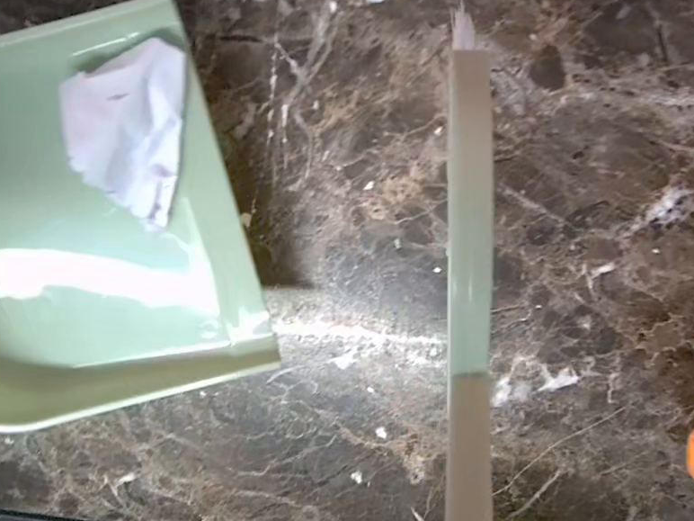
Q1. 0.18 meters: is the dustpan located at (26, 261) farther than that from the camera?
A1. yes

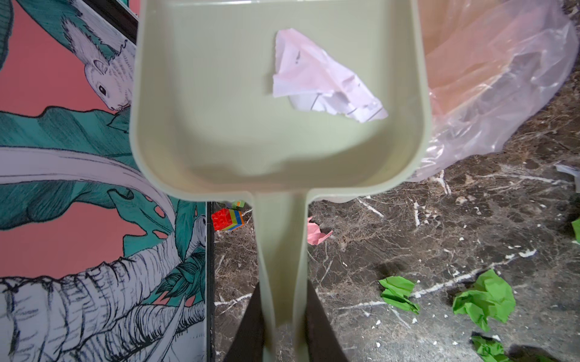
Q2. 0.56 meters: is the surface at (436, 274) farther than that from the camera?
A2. no

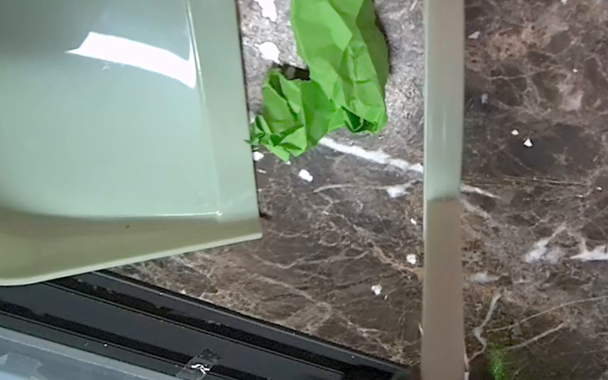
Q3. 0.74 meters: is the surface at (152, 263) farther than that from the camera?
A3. no

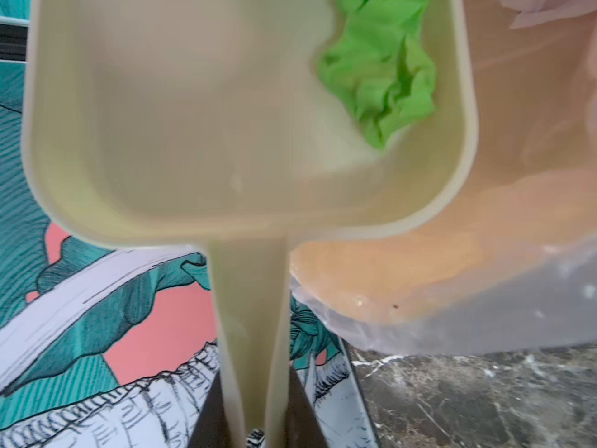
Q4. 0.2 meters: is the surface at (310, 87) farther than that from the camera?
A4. no

